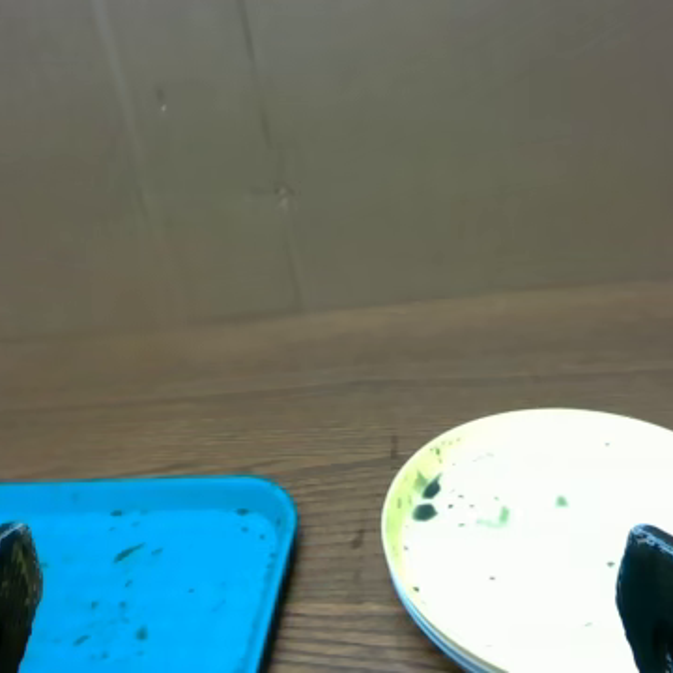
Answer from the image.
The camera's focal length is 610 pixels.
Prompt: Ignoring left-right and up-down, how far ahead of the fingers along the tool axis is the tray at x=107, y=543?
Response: Roughly 0.215 metres

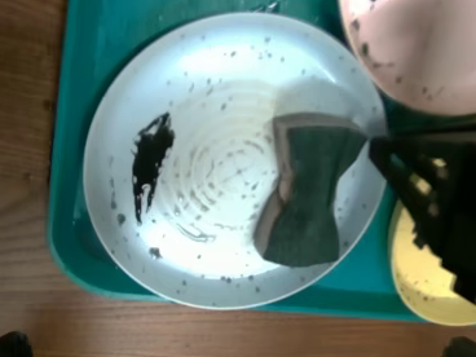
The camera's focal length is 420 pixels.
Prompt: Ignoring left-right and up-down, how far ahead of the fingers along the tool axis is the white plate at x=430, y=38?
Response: Roughly 0.208 metres

